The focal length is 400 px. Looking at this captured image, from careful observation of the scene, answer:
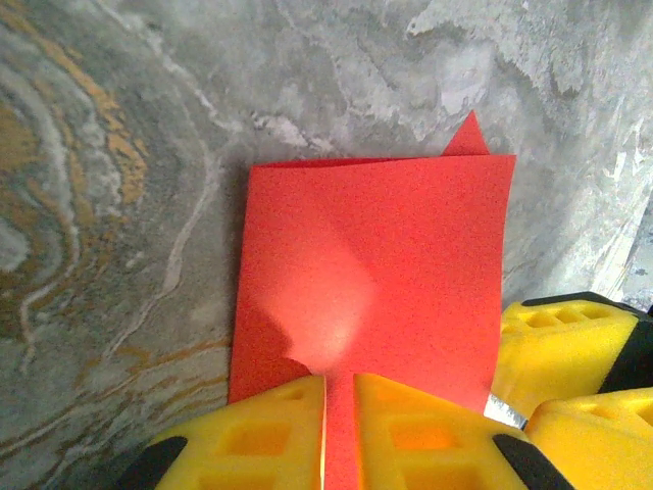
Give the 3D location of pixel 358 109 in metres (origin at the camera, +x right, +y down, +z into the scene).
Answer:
(0.005, -0.025, 0.074)

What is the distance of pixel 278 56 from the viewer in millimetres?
58

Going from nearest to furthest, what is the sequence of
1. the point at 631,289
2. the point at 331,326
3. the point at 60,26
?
1. the point at 60,26
2. the point at 331,326
3. the point at 631,289

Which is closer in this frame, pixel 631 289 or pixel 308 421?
pixel 308 421

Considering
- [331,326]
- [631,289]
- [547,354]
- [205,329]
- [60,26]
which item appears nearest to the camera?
[60,26]

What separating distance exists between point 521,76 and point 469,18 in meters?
0.04

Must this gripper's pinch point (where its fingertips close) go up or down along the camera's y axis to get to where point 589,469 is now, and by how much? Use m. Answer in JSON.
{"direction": "down", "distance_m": 0.021}

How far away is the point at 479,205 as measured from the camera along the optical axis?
115 mm

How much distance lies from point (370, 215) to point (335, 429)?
0.05 metres

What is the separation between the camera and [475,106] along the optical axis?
0.10 m

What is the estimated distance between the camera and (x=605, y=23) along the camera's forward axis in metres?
0.15

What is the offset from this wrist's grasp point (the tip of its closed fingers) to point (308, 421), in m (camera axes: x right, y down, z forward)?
(-0.005, -0.005, -0.025)

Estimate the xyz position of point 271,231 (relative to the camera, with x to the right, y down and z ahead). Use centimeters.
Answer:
(-1.0, -0.2, 6.6)

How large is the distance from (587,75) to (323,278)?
152mm

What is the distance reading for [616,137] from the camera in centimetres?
23.5

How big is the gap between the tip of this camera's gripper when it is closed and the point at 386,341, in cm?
1.9

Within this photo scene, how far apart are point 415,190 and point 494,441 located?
0.05 m

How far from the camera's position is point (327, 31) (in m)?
0.06

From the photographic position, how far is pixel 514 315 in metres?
0.15

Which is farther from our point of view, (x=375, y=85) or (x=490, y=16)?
(x=490, y=16)

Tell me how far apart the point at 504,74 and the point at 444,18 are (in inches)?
1.41

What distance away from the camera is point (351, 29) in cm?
6.6

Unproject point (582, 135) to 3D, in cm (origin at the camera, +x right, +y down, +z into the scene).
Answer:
(11.5, -5.0, 18.1)

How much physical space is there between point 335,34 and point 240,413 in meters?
0.07

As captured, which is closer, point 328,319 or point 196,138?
point 196,138

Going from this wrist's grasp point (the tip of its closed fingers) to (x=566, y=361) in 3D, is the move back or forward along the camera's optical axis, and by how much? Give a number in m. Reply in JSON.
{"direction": "forward", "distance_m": 0.052}

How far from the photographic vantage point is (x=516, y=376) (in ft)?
0.47
